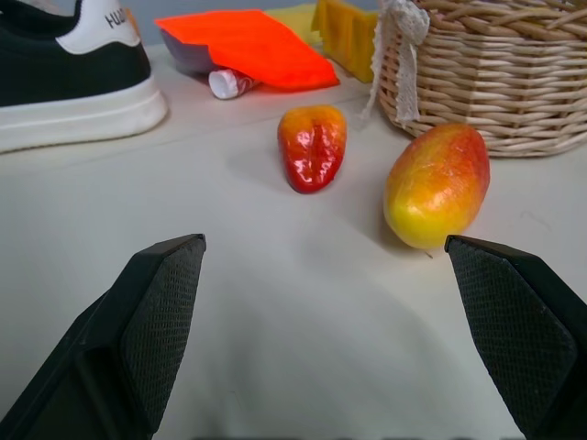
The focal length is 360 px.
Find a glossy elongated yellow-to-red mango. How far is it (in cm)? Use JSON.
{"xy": [437, 185], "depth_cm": 18.6}
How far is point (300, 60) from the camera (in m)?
0.409
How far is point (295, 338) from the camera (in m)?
0.168
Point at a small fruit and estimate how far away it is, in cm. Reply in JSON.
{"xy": [310, 132], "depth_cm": 26.0}
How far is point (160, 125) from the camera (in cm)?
37.2
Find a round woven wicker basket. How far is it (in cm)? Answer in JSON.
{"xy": [502, 64], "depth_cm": 24.6}
